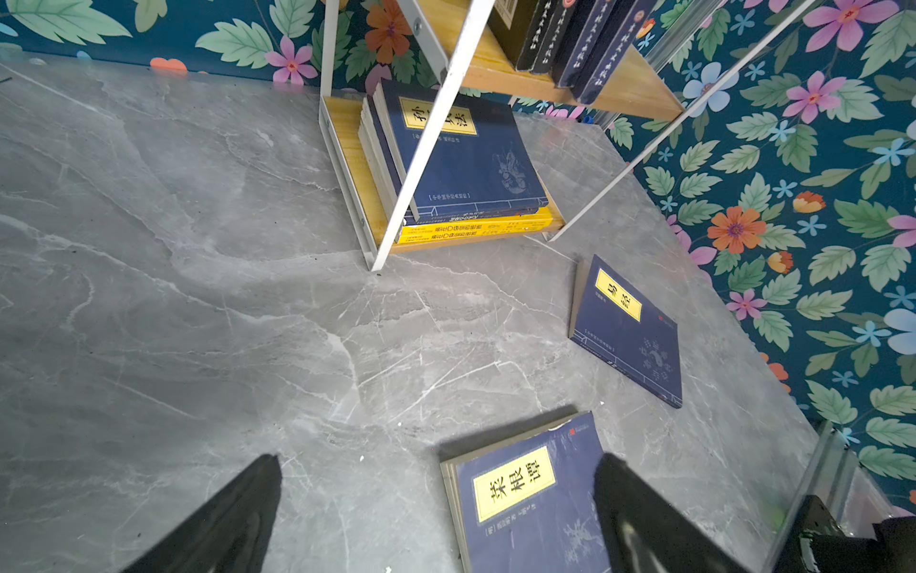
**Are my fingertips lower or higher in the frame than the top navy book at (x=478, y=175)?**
The fingertips are lower in the frame.

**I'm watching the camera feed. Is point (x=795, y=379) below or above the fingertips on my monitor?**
In the shot, point (x=795, y=379) is above the fingertips.

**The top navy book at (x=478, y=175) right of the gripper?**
yes

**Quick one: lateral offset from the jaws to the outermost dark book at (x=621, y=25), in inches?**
Close to 4.1 in right.

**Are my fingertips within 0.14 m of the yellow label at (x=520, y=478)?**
no

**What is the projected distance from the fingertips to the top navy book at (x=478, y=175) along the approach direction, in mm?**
About 288 mm, forward only.

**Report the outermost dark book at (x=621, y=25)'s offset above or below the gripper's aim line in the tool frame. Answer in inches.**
The gripper should go 5.2 in up.

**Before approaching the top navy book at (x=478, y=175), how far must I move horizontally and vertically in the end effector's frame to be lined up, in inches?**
Move 1.8 in right and 1.4 in up.

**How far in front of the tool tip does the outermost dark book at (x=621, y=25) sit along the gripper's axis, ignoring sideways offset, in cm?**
Around 15.9 cm to go.

